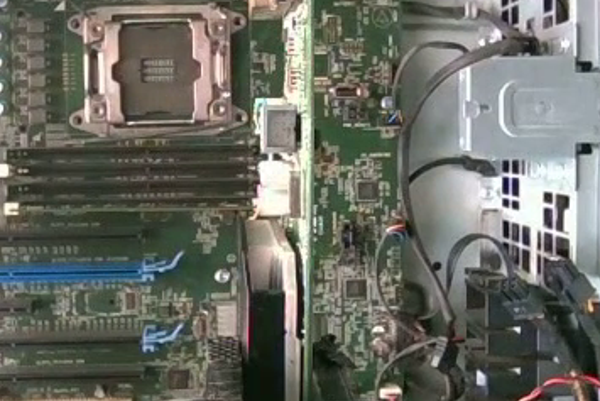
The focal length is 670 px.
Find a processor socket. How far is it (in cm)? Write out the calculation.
Pixel: (158, 58)
Edges: (86, 72), (231, 70)
Apparent span = sqrt((231 - 86)^2 + (72 - 70)^2) = 145 px
True span ≈ 8.4 cm
Distance = focal length * true span / apparent span = 670 * 8.4 / 145 = 38.8 cm
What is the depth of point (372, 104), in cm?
39.4
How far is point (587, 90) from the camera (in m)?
0.32
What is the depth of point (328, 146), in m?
0.39
